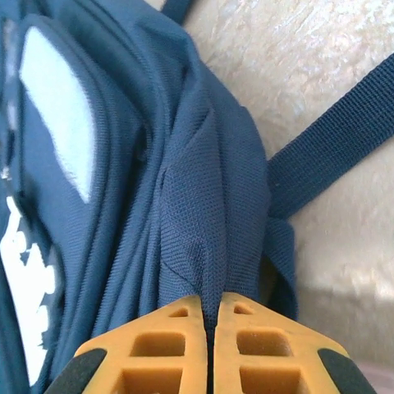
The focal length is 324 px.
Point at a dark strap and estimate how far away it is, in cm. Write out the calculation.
Position in the image: (377, 123)
Endpoints: (354, 86), (392, 134)
Apparent size = sqrt((392 - 354)^2 + (134 - 86)^2) = 61 px
True size ≈ 2.3 cm
Distance from the camera = focal length * true size / apparent size = 324 * 2.3 / 61 = 12.2 cm
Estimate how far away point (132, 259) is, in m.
0.120
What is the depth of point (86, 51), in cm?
15.5
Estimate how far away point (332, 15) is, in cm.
13.4
